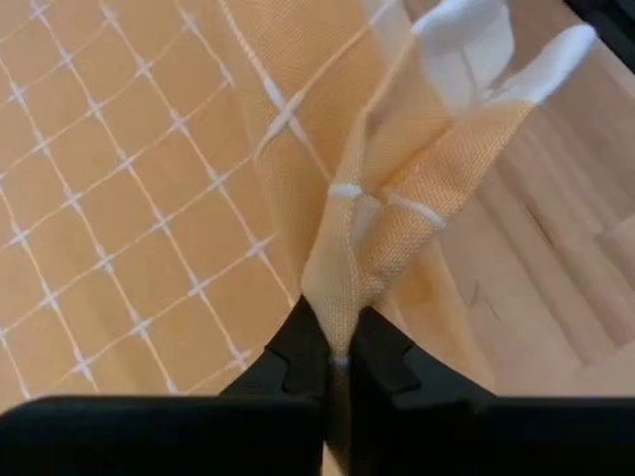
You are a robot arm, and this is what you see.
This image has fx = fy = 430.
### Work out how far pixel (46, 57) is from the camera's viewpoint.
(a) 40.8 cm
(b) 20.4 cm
(b) 20.4 cm

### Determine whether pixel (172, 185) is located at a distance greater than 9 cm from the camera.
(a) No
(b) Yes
(b) Yes

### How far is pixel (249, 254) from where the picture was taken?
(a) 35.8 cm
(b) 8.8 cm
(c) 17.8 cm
(c) 17.8 cm

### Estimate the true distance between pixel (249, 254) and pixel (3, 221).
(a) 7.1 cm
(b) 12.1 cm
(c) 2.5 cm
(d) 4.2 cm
(b) 12.1 cm

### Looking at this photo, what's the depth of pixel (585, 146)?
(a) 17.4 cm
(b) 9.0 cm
(a) 17.4 cm

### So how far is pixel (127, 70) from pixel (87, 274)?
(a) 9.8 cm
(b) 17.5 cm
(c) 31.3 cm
(a) 9.8 cm

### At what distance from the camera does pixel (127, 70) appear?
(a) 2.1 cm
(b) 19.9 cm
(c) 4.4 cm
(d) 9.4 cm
(b) 19.9 cm

